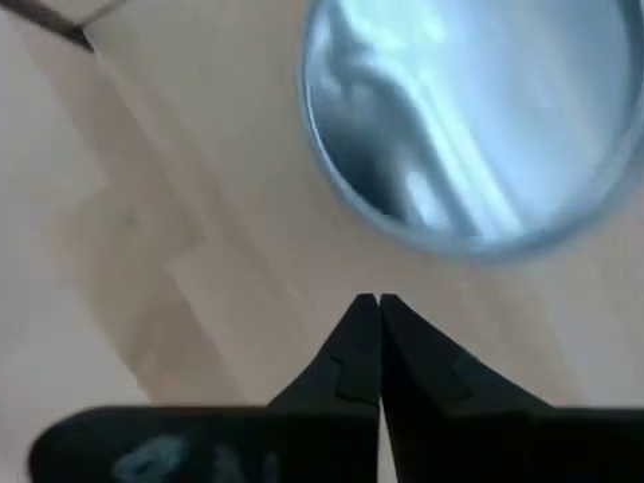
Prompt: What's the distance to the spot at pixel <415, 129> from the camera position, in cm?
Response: 16.5 centimeters

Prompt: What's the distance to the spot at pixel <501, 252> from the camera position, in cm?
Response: 17.9 centimeters

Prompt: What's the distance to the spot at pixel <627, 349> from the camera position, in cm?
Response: 18.7 centimeters

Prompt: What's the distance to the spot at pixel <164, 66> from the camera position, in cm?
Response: 16.6 centimeters

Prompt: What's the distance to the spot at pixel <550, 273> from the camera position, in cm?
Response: 18.1 centimeters

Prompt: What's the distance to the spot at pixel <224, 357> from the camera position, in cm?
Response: 23.5 centimeters

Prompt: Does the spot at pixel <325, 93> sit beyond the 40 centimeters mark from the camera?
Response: no

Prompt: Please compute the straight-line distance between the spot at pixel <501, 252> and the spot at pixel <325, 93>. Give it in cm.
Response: 9.7 centimeters

